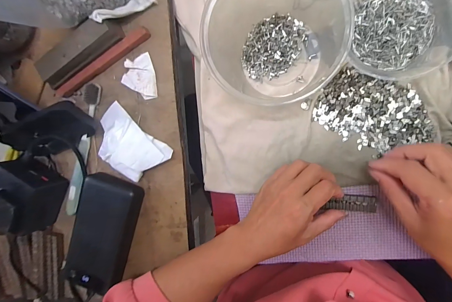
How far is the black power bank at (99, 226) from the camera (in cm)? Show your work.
Opposite edges: (118, 177), (88, 290)
Physical size ≈ 15.3 cm
Apparent size = √((118 − 88)² + (290 − 177)²) = 117 px
Focal length ≈ 240 px
Distance = focal length × physical size / apparent size = 240 × 15.3 / 117 = 31.4 cm
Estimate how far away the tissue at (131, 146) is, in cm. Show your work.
Opposite edges: (107, 109), (168, 160)
Physical size ≈ 9.9 cm
Apparent size = √((168 − 107)² + (160 − 109)²) = 80 px
Distance = focal length × physical size / apparent size = 240 × 9.9 / 80 = 29.7 cm
